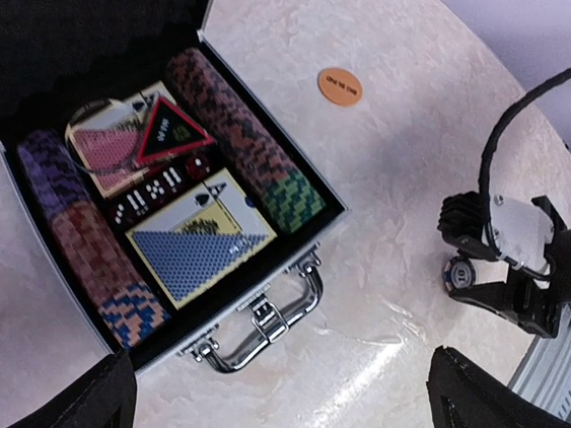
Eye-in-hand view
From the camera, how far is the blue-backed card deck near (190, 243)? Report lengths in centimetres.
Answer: About 24.4 cm.
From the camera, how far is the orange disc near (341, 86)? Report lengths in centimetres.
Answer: About 35.6 cm.
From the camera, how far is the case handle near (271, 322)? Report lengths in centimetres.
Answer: About 24.9 cm.
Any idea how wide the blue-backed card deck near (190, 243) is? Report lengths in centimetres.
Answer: Something like 8.8 cm.
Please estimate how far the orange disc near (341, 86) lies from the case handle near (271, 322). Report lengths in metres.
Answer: Roughly 0.242 m.
